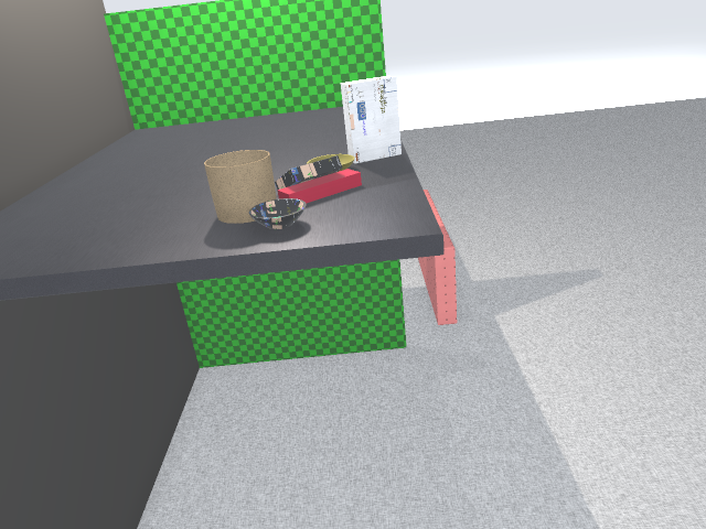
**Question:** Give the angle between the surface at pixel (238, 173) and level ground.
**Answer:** approximately 90°

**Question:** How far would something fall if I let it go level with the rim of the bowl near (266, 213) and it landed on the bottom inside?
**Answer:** approximately 2.3 centimeters

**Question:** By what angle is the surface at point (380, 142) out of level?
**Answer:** approximately 90°

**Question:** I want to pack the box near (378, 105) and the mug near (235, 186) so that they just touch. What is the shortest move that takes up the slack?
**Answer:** approximately 20.8 centimeters

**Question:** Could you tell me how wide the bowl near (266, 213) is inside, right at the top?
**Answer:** approximately 7.5 centimeters

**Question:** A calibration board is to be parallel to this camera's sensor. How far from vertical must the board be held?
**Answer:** approximately 25°

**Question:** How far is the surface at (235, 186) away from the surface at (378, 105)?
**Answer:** approximately 36.8 centimeters

